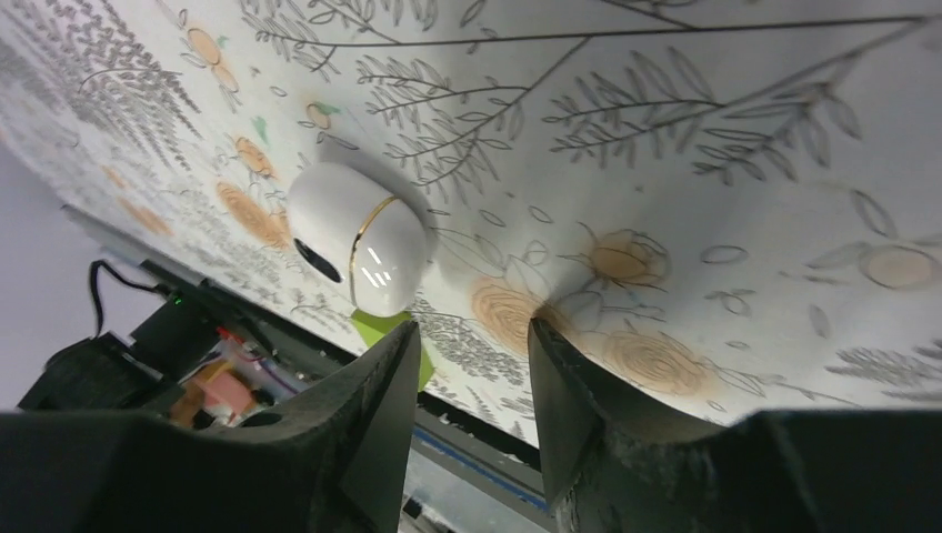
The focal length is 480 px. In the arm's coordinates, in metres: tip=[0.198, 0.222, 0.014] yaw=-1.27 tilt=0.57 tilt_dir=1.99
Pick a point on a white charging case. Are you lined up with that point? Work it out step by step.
White charging case: at (358, 233)
Spot straight below the gripper: (493, 303)
Error right in the image: about -0.031 m
Error up in the image: about 0.034 m
Image right, in the arm's axes = (cos(yaw), sin(yaw)) = (cos(-1.27), sin(-1.27)) = (0.296, -0.955)
Image up, in the arm's axes = (-sin(yaw), cos(yaw)) = (0.955, 0.296)
Move = error right * image right + error up * image up = -0.031 * (0.296, -0.955) + 0.034 * (0.955, 0.296) = (0.023, 0.040) m
Target = tip + move = (0.198, 0.222) + (0.023, 0.040) = (0.221, 0.262) m
Distance to move = sqrt(0.023^2 + 0.040^2) = 0.046 m
Lined up (within 0.02 m)? 0.046 >= 0.02, so no
